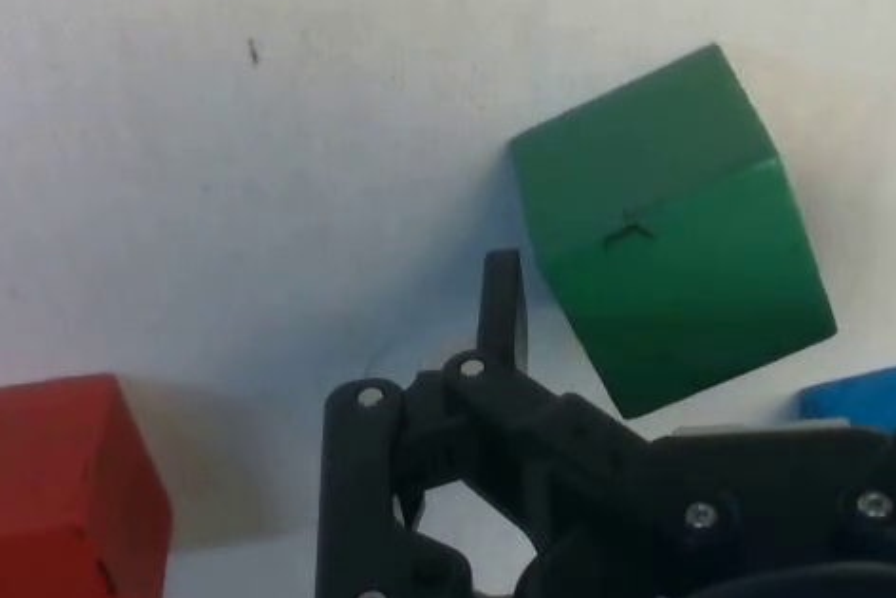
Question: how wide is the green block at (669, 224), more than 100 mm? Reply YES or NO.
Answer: NO

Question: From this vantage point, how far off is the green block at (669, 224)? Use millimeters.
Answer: 221 mm

